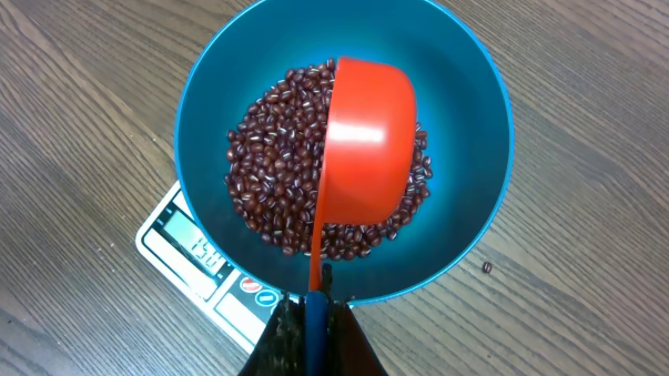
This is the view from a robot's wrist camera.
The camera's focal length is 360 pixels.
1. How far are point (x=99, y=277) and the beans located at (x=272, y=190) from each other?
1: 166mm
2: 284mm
1
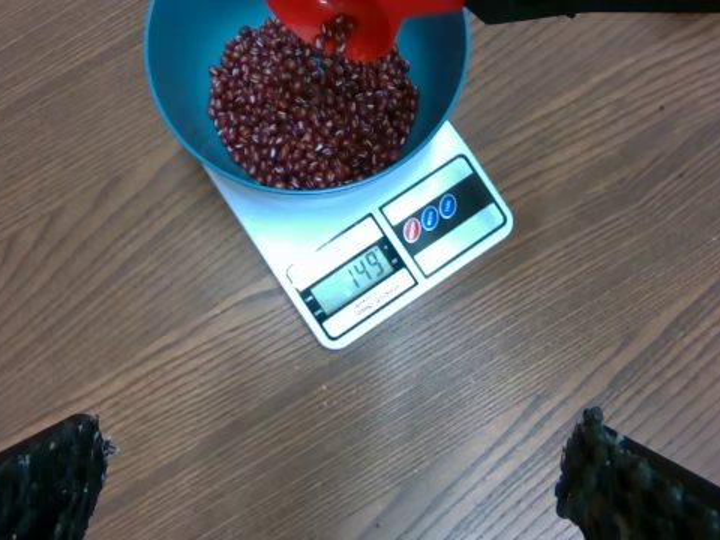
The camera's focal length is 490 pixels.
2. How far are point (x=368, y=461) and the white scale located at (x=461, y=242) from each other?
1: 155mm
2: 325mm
1
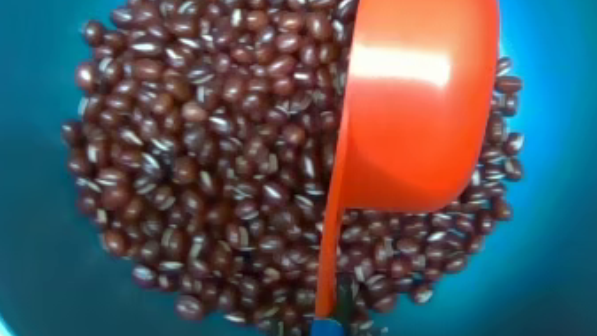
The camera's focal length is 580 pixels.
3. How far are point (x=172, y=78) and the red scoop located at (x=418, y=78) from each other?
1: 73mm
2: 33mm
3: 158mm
1
